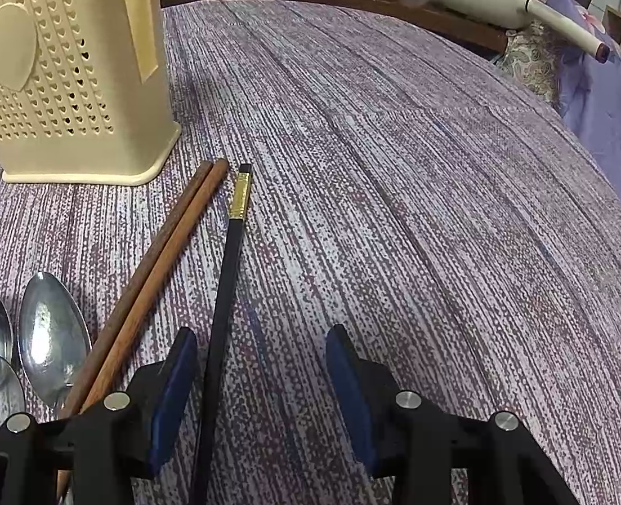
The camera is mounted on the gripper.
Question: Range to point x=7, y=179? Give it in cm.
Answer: Its depth is about 16.7 cm.

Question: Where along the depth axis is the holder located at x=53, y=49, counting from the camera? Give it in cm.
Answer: Maybe 10.4 cm.

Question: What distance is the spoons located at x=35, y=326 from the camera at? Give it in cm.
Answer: It's roughly 10.1 cm from the lens.

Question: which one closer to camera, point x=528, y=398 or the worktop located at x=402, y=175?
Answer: Point x=528, y=398, it seems.

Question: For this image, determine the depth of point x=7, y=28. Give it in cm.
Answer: Estimated at 8.5 cm.

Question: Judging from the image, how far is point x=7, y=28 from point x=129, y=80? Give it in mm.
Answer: They're about 72 mm apart.

